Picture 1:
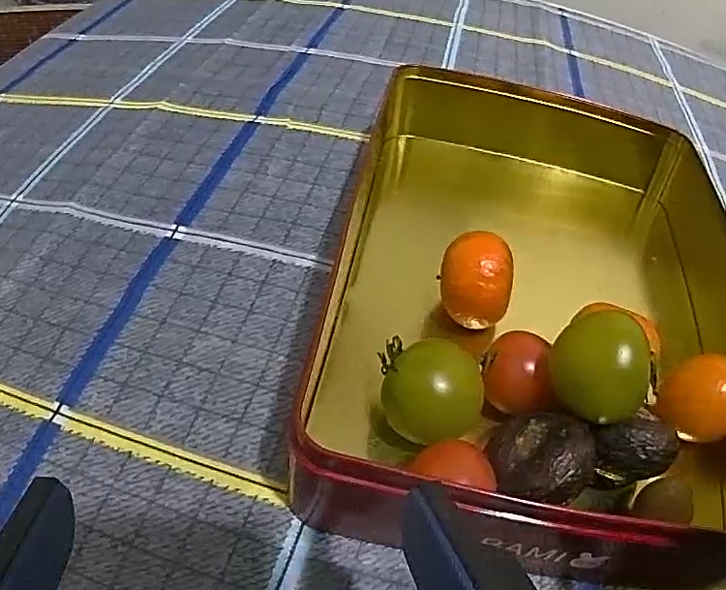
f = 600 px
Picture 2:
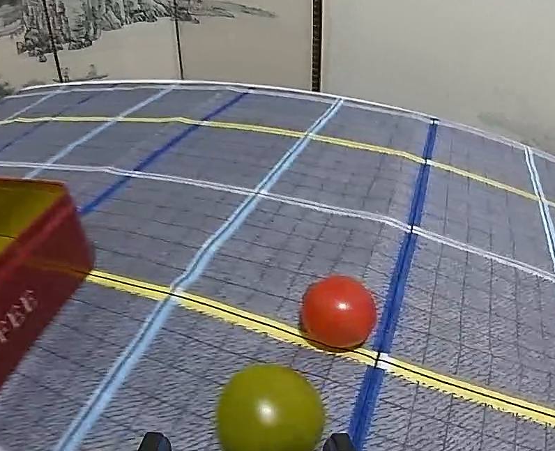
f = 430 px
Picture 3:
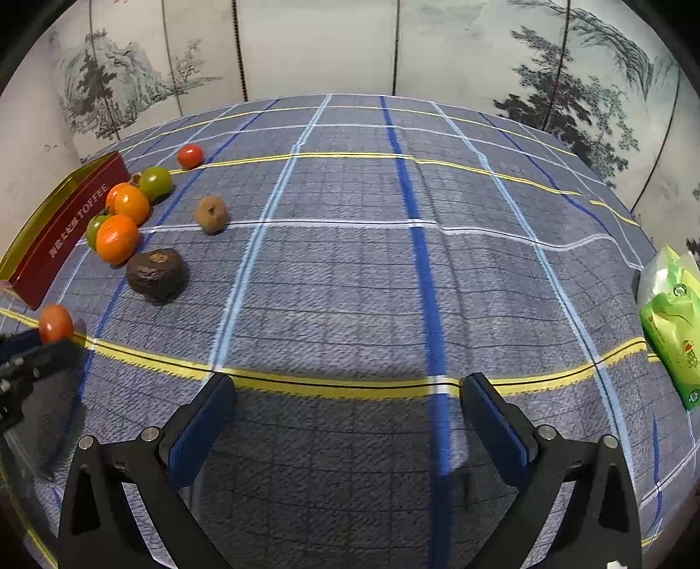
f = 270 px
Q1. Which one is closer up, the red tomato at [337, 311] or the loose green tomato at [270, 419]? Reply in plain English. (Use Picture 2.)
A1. Looks like the loose green tomato.

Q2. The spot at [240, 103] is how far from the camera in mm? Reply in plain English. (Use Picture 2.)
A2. Roughly 450mm from the viewpoint.

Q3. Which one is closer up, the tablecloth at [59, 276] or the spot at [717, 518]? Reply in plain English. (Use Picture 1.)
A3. the spot at [717, 518]

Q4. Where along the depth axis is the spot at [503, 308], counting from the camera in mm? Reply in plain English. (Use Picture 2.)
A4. Around 205mm.

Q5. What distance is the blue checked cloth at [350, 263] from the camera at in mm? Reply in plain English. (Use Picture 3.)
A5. About 154mm from the camera.

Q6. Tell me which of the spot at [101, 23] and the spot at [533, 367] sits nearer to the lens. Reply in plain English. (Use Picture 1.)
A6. Pretty sure it's the spot at [533, 367].

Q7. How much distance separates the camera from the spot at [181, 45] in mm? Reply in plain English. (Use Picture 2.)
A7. Approximately 1077mm.

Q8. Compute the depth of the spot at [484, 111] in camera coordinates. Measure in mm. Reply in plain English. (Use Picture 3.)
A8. Depth: 601mm.

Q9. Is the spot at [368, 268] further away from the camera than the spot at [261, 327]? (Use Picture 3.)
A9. Yes.

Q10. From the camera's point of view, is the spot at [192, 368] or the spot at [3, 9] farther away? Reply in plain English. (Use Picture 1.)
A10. My answer is the spot at [3, 9].

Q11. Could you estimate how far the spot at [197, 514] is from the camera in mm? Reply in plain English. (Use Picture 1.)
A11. I'd say 184mm.

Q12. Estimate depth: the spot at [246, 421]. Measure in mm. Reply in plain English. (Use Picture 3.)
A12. Looks like 102mm.

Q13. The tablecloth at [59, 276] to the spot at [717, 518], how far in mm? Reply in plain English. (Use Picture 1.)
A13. Approximately 307mm.

